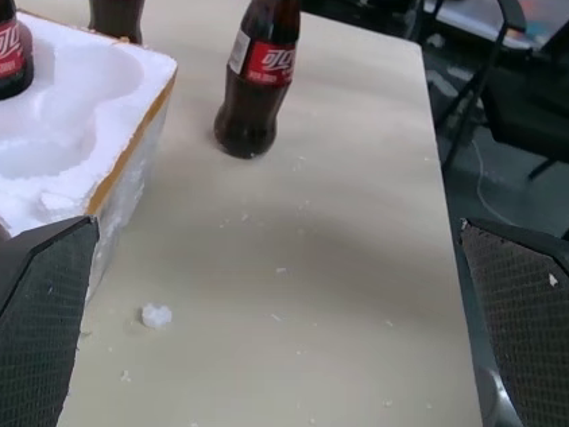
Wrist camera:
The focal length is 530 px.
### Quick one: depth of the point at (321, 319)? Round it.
0.35 meters.

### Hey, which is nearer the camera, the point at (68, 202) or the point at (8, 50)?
The point at (68, 202).

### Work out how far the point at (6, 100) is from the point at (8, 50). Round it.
0.03 meters.

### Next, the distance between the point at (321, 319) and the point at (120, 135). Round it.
0.17 meters.

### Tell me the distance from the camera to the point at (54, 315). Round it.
0.08 meters.

